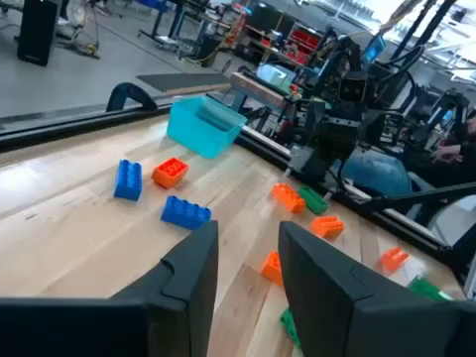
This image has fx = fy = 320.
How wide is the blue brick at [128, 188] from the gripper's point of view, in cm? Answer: approximately 3.1cm
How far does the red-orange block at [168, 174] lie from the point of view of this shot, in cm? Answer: approximately 47.5cm
